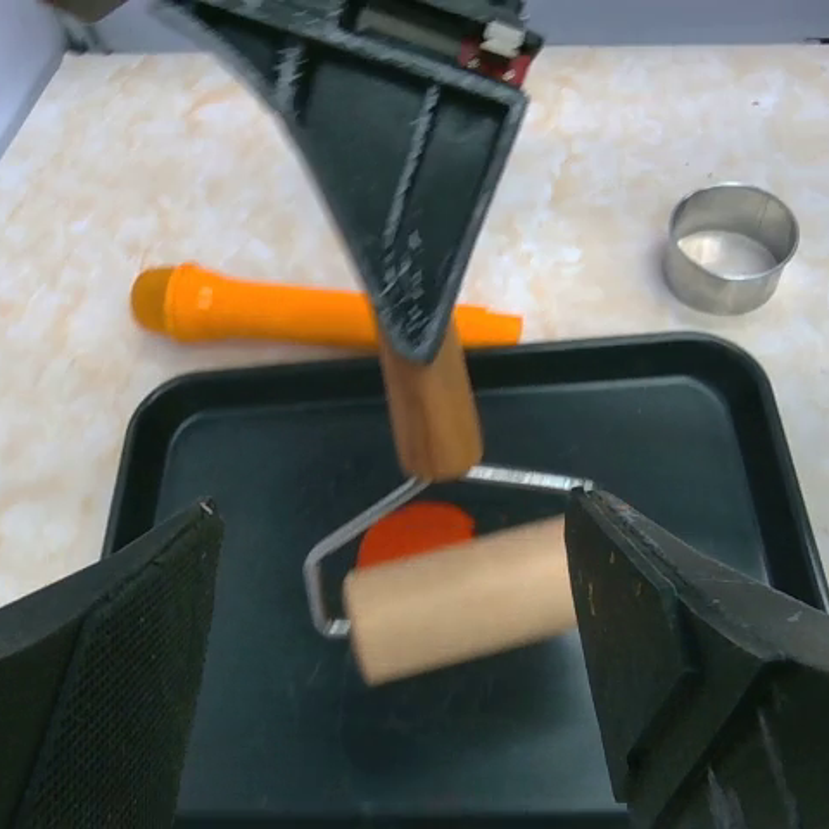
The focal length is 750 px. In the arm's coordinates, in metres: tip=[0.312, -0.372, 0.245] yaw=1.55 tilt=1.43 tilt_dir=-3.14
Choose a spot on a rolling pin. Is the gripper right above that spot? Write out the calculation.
Rolling pin: at (460, 603)
Where the gripper would land: (496, 719)
Offset right in the image ≈ -0.002 m
Offset up in the image ≈ 0.019 m
Image right, in the arm's axes = (cos(yaw), sin(yaw)) = (cos(1.55), sin(1.55)) = (0.021, 1.000)
Image up, in the arm's axes = (-sin(yaw), cos(yaw)) = (-1.000, 0.021)
Move = offset right × image right + offset up × image up = -0.002 × (0.021, 1.000) + 0.019 × (-1.000, 0.021) = (-0.019, -0.002) m
Target = tip + move = (0.312, -0.372) + (-0.019, -0.002) = (0.293, -0.374) m
Distance to move = √((-0.019)² + (-0.002)²) = 0.019 m
Lined up (within 0.02 m)? 0.019 < 0.02, so yes
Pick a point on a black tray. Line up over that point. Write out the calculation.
Black tray: at (460, 746)
Where the gripper would land: (496, 719)
Offset right in the image ≈ -0.017 m
Offset up in the image ≈ -0.011 m
Image right, in the arm's axes = (cos(yaw), sin(yaw)) = (cos(1.55), sin(1.55)) = (0.021, 1.000)
Image up, in the arm's axes = (-sin(yaw), cos(yaw)) = (-1.000, 0.021)
Move = offset right × image right + offset up × image up = -0.017 × (0.021, 1.000) + (-0.011) × (-1.000, 0.021) = (0.011, -0.017) m
Target = tip + move = (0.312, -0.372) + (0.011, -0.017) = (0.323, -0.389) m
Distance to move = √(0.011² + (-0.017)²) = 0.02025 m
Lined up before the move (within 0.02 m)? 0.02025 ≥ 0.02, so no
